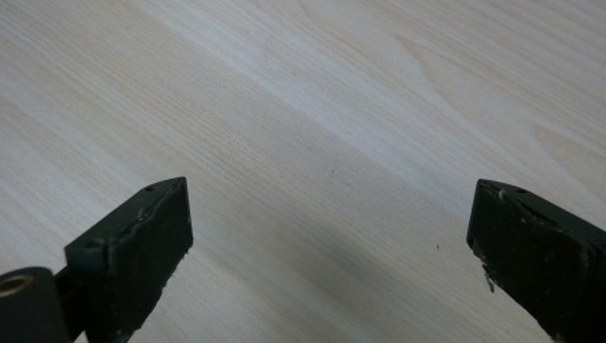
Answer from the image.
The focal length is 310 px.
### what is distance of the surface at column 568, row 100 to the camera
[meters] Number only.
0.170

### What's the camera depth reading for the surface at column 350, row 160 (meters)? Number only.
0.158

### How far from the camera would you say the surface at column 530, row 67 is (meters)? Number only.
0.173

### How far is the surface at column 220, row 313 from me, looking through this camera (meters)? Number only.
0.139

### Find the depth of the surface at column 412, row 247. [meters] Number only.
0.149

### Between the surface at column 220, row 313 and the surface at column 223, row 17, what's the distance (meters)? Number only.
0.155

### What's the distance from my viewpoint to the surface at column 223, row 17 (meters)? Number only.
0.175

